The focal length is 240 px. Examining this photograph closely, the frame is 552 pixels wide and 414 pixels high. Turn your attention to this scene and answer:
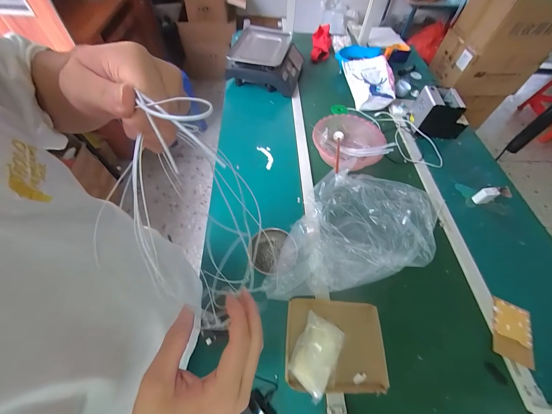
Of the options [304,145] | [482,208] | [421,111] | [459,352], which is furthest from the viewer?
[304,145]

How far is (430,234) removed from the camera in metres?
0.728

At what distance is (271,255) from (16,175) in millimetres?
521

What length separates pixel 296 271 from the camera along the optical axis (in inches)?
22.19

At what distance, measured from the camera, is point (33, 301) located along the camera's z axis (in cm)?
18.0

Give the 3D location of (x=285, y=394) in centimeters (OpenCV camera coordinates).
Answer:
(2.2, 40.9, 52.1)

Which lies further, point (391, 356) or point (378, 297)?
point (378, 297)

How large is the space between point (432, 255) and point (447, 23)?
2388mm

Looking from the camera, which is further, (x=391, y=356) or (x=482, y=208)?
(x=482, y=208)

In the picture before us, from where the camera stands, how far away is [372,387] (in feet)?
1.671

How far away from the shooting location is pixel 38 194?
0.190m

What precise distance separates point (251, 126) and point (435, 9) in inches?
80.27

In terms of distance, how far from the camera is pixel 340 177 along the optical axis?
0.792m

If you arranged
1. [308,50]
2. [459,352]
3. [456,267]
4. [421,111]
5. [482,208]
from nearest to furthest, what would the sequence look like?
1. [459,352]
2. [456,267]
3. [482,208]
4. [421,111]
5. [308,50]

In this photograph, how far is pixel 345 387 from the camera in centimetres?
51.2

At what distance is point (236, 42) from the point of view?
144.3cm

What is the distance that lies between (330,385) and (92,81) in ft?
2.064

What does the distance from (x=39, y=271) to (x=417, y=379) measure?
0.707 meters

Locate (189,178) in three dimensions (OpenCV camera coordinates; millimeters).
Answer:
(-651, -216, 1788)

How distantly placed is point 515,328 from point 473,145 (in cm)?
71.0

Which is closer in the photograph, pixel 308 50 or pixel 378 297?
pixel 378 297

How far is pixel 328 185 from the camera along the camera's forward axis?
2.574ft

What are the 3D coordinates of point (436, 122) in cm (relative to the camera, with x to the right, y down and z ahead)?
(64.2, -33.8, 95.0)
